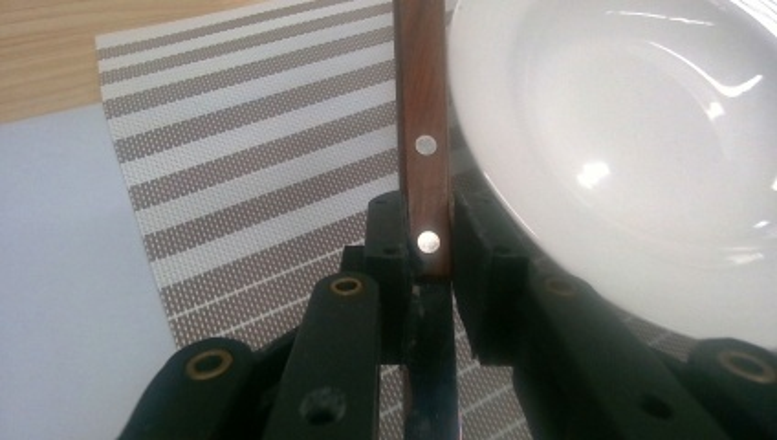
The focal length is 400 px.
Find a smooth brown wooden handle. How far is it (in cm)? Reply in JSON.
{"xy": [424, 98], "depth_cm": 10.3}
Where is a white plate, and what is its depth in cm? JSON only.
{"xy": [616, 92], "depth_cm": 20.7}
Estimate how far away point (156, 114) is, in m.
0.177
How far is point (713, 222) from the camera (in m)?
0.182
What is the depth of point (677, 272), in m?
0.158
